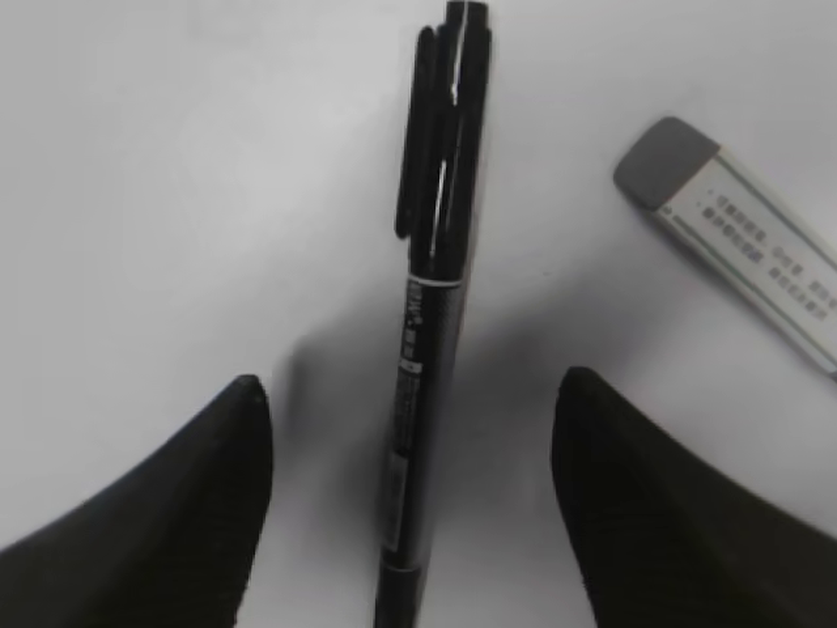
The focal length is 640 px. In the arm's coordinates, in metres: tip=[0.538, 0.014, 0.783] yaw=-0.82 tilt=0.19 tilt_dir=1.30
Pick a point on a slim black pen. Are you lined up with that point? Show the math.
Slim black pen: at (430, 301)
Going straight down, the gripper lands at: (414, 424)
Error right in the picture ~ 0.003 m
Error up in the picture ~ 0.025 m
Picture right, in the arm's axes = (cos(yaw), sin(yaw)) = (cos(-0.82), sin(-0.82)) = (0.682, -0.731)
Picture up, in the arm's axes = (-sin(yaw), cos(yaw)) = (0.731, 0.682)
Move = error right * picture right + error up * picture up = 0.003 * (0.682, -0.731) + 0.025 * (0.731, 0.682) = (0.020, 0.015) m
New position = tip + move = (0.538, 0.014) + (0.020, 0.015) = (0.558, 0.029) m
Length of the move = sqrt(0.020**2 + 0.015**2) = 0.025 m
Lined up (within 0.02 m)? 0.025 >= 0.02, so no
